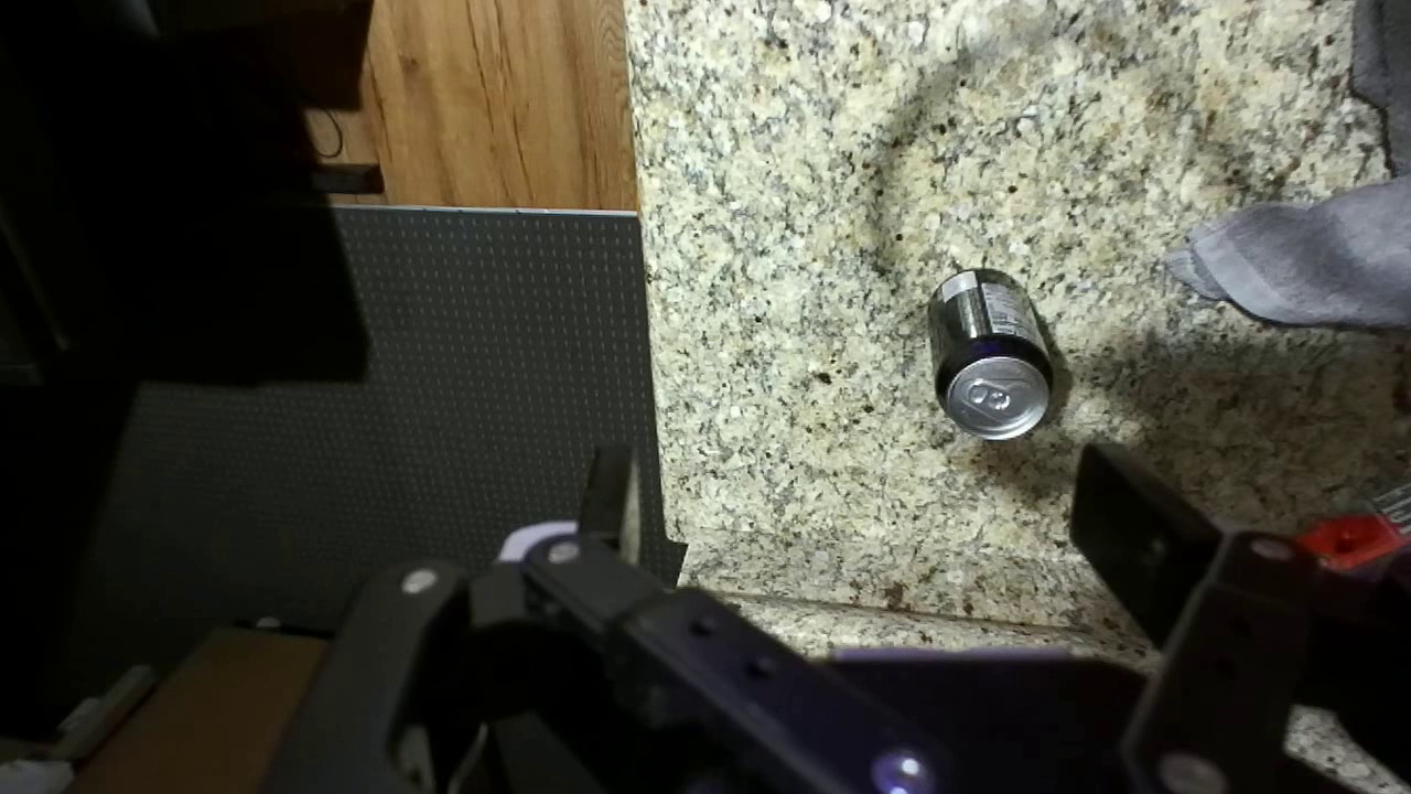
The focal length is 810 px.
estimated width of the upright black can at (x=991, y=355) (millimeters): 67
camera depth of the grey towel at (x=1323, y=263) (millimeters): 443
